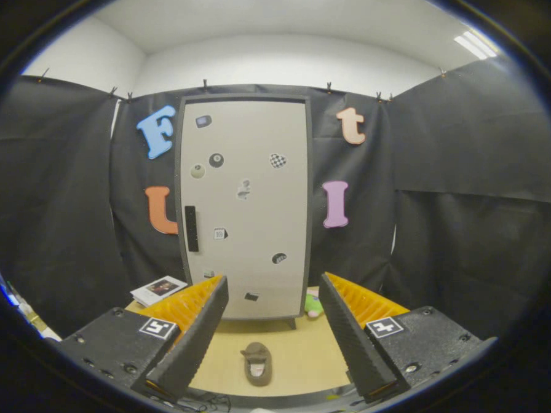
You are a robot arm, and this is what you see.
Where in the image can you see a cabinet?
column 245, row 206
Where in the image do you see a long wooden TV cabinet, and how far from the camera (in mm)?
Not visible
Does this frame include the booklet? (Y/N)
Y
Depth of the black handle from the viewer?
547 mm
